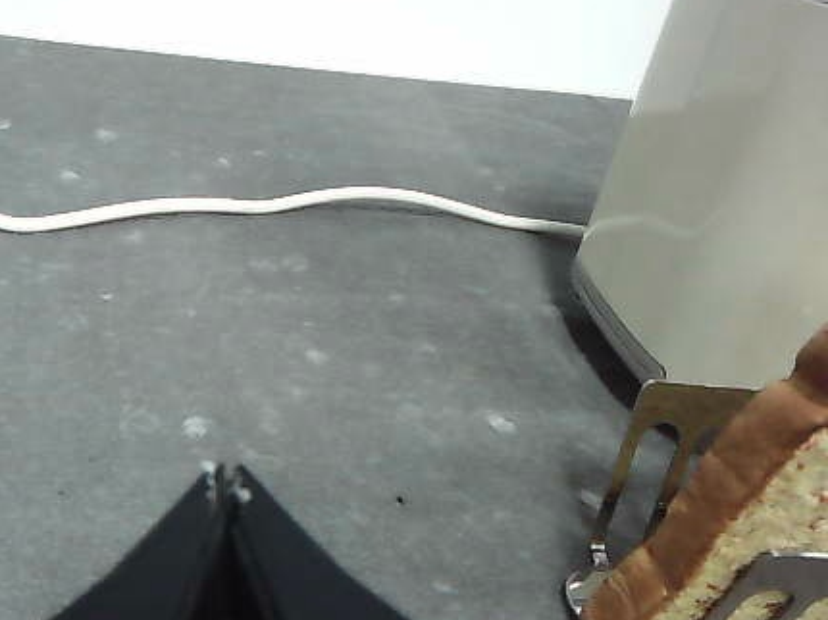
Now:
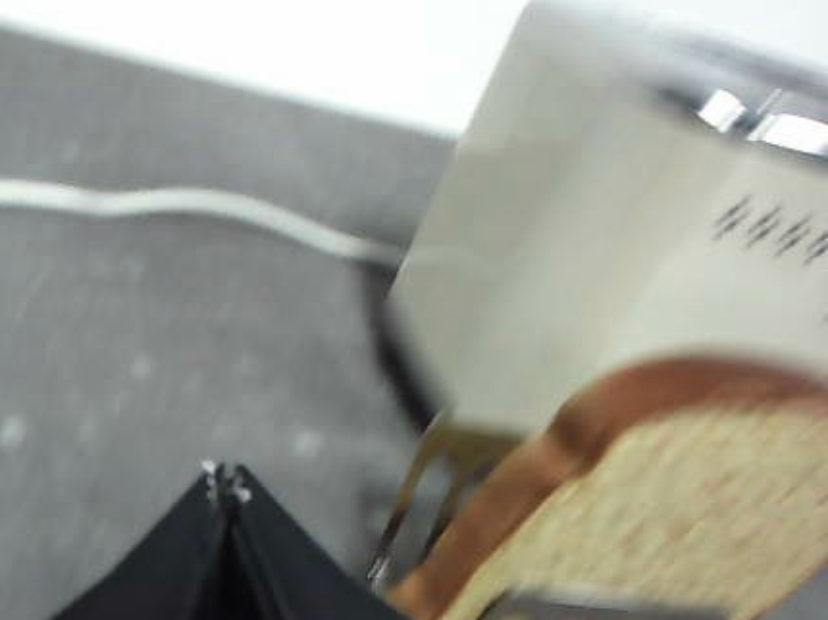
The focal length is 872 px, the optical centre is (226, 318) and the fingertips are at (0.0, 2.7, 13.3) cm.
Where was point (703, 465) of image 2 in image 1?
out of view
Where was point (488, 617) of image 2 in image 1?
[735, 591]
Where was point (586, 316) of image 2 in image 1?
[807, 257]
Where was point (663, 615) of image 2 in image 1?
out of view
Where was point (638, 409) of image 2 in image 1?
out of view
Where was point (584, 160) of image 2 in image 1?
[788, 95]
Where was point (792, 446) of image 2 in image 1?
out of view
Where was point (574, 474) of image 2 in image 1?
out of view
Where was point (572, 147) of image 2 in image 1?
[768, 86]
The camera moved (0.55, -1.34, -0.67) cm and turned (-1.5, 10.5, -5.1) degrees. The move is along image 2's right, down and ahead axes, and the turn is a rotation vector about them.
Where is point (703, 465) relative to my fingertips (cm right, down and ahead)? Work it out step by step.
Same point in image 1: out of view, so can't triangulate
Depth by eye: about 21.4 cm
Right of the camera = (x - centre x) * depth / focal length = (703 - 226) * 21.4 / 872 = 11.7 cm
Down from the camera = (y - centre y) * depth / focal length = (465 - 318) * 21.4 / 872 = 3.6 cm
From the fingertips = (right, down, depth) - fingertips = (11.7, 3.6, 21.4) - (0.0, 2.7, 13.3) = (11.7, 0.9, 8.1) cm
If I closed now, would that point be between the fingertips? no
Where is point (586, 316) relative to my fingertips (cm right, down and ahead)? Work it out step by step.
Same point in image 1: (807, 257)
Lens distortion: small
Corrected for the turn = (807, 257) rotated by (1.5, -10.5, 5.1) degrees = (604, 281)
Parallax in y = 281 - 316 = -35 px
Pixels from centre = 281 - 318 = -37 px
Depth = (focal length * move down - pixels from centre * move ahead) / parallax = (872 * (-1.34) - (-37) * (-0.67)) / (-35) = (-1168.48 - 24.79) / (-35) = -1193.27 / (-35) = 34.1 cm
Right of the camera = (x - centre x) * depth / focal length = (586 - 226) * 34.1 / 872 = 14.1 cm
Down from the camera = (y - centre y) * depth / focal length = (316 - 318) * 34.1 / 872 = -0.1 cm
From the fingertips = (right, down, depth) - fingertips = (14.1, -0.1, 34.1) - (0.0, 2.7, 13.3) = (14.1, -2.8, 20.8) cm
If I closed now, would that point be between the fingertips? no
